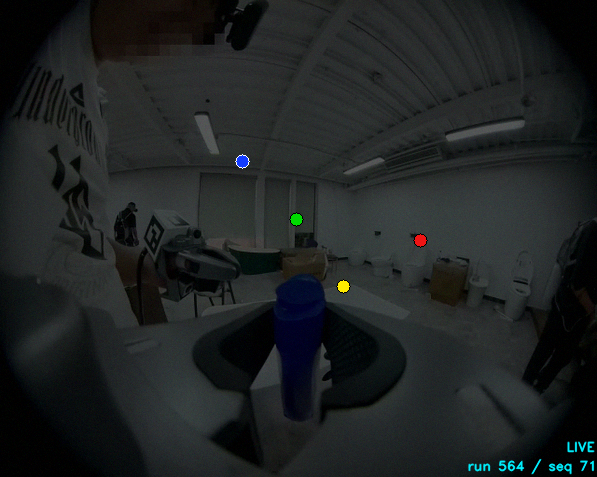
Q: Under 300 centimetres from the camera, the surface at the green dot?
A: no
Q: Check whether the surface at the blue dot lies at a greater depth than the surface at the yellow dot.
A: yes
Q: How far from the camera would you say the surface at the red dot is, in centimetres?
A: 279
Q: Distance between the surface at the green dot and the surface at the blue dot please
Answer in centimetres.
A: 223
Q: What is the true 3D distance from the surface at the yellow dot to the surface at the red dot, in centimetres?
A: 271
